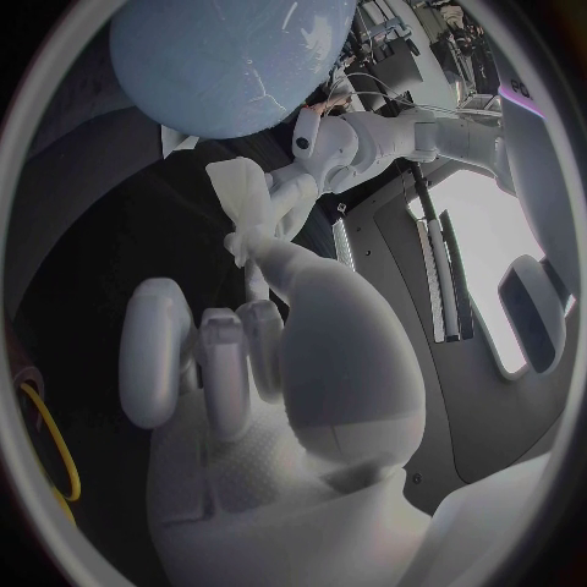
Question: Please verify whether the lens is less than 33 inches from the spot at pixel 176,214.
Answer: Yep

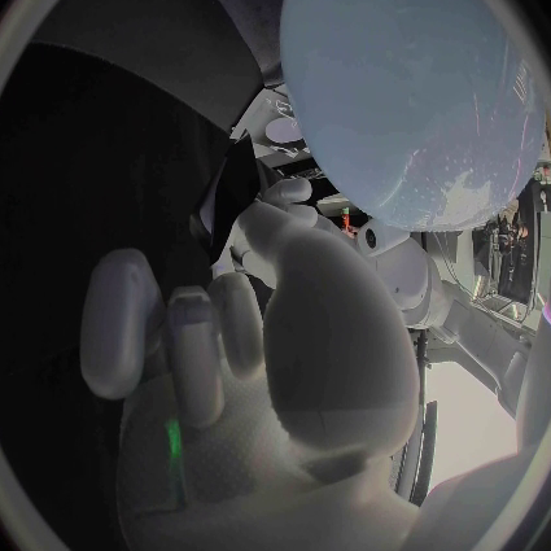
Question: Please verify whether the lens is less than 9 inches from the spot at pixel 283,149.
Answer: Nope

